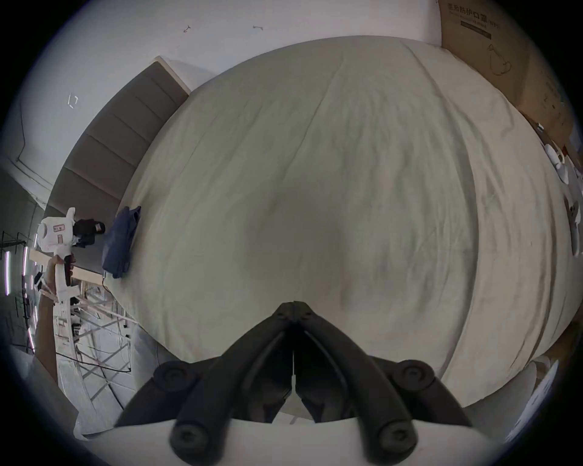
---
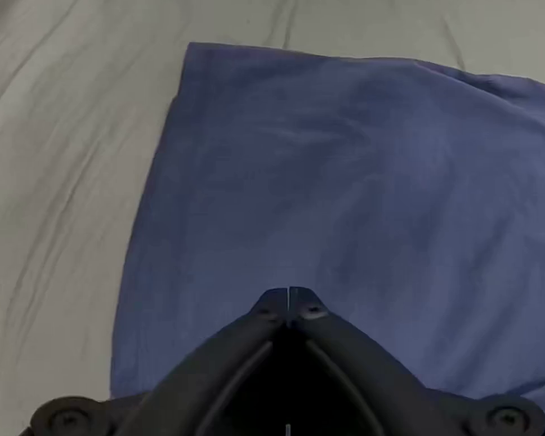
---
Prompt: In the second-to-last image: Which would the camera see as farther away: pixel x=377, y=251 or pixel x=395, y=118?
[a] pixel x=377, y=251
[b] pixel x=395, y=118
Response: b

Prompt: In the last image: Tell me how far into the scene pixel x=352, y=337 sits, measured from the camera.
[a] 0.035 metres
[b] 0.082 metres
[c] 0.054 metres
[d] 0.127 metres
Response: b

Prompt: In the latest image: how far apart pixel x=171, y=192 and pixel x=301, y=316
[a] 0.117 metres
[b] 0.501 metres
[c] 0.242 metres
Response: a

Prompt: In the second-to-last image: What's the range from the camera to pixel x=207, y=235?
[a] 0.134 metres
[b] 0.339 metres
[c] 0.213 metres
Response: c

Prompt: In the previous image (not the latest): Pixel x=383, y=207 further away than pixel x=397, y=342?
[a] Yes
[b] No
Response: a

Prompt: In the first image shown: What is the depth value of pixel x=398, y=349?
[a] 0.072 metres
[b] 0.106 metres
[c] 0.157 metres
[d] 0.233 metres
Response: b

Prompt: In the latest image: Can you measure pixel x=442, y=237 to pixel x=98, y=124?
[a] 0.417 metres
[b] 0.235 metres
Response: b

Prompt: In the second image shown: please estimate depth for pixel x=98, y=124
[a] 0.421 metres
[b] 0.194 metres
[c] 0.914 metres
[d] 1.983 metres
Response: b

